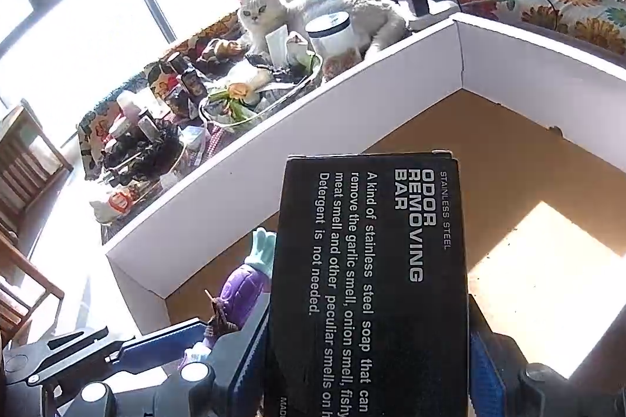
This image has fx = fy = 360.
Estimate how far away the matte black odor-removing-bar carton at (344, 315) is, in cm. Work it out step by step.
Physical size ≈ 6.1 cm
Opposite edges: (269, 313), (467, 319)
Size in pixels = sqrt((467 - 269)^2 + (319 - 313)^2) = 198 px
Depth = focal length * physical size / size in pixels = 360 * 6.1 / 198 = 11.1 cm
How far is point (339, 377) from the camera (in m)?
0.099
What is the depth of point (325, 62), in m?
0.647
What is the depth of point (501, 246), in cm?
28.8
